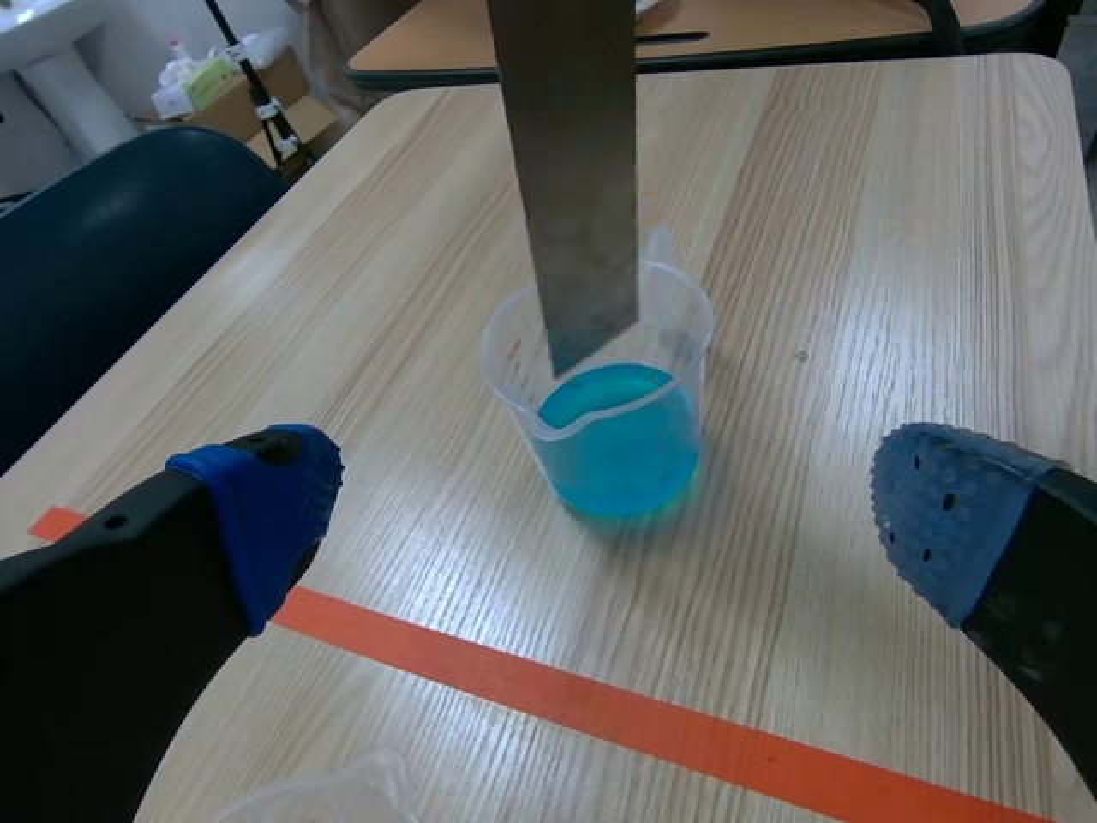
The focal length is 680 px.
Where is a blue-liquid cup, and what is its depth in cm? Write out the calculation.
Position in the image: (611, 429)
Opposite edges: (514, 417), (703, 372)
Span in pixels = √((703 - 514)² + (417 - 372)²) = 194 px
True span ≈ 7.3 cm
Distance from the camera = focal length × true span / span in pixels = 680 × 7.3 / 194 = 25.6 cm
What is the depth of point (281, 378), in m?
0.437
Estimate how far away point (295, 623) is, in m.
0.313
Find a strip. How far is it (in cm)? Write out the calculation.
Position in the image: (813, 779)
Opposite edges: (650, 755), (666, 704)
Span in pixels = √((666 - 650)² + (755 - 704)²) = 53 px
True span ≈ 1.9 cm
Distance from the camera = focal length × true span / span in pixels = 680 × 1.9 / 53 = 24.4 cm
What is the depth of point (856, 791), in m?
0.220
